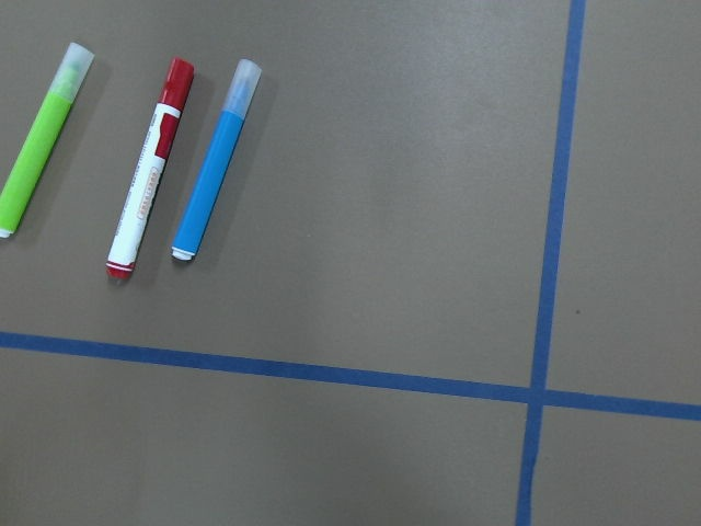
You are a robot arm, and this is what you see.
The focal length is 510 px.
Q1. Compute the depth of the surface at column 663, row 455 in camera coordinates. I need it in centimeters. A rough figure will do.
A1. It's roughly 33 cm from the lens.

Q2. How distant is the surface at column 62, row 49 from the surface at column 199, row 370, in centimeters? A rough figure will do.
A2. Estimated: 23 cm.

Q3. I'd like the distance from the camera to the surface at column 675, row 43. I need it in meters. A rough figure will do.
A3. Looks like 0.34 m.

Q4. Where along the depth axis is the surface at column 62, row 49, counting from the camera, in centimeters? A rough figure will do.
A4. About 34 cm from the camera.

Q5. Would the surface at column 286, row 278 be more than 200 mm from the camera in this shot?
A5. Yes.

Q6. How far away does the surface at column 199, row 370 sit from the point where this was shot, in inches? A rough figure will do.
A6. 13 in.

